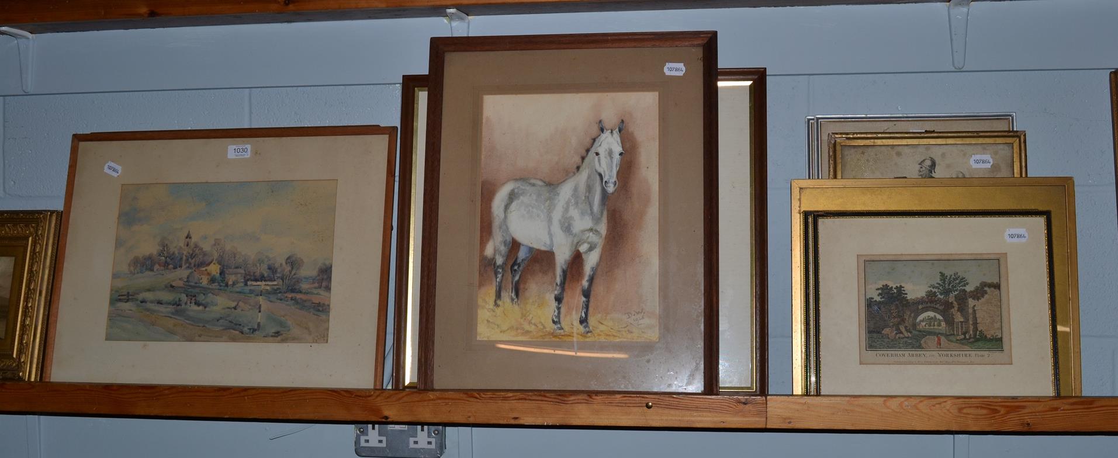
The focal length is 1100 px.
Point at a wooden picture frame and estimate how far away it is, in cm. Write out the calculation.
Pixel: (731, 226)
Edge pixels: (399, 232), (765, 229)
Apparent size = √((765 - 399)² + (232 - 229)²) = 366 px
Real size ≈ 57.9 cm
Depth = focal length · real size / apparent size = 1100 · 57.9 / 366 = 174.0 cm
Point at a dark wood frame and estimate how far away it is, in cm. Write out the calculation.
Pixel: (576, 45)
Edge pixels: (428, 142), (717, 192)
Apparent size = √((717 - 428)² + (192 - 142)²) = 293 px
Real size ≈ 46.0 cm
Depth = focal length · real size / apparent size = 1100 · 46.0 / 293 = 172.7 cm
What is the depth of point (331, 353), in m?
1.744
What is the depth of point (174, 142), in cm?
184.5
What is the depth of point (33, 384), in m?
1.738
